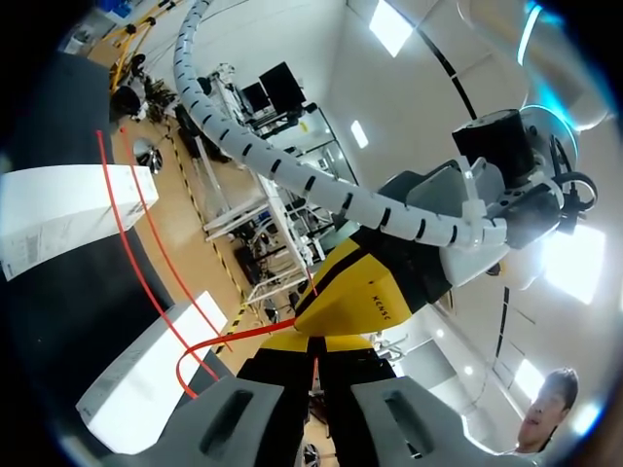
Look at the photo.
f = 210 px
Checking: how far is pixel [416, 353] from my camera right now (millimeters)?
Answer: In camera coordinates, pixel [416, 353] has a depth of 4635 millimeters.
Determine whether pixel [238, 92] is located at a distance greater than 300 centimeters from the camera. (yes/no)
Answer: No
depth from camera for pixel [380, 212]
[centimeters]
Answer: In this image, the depth of pixel [380, 212] is roughly 6.3 centimeters.
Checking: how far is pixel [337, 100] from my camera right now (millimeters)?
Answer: The distance between the lens and pixel [337, 100] is 4122 millimeters.
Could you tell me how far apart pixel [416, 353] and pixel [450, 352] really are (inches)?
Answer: Pixel [450, 352] lies at a distance from pixel [416, 353] of about 49.0 inches.
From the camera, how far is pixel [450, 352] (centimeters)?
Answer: Relative to the camera, pixel [450, 352] sits at a depth of 357.1 centimeters.
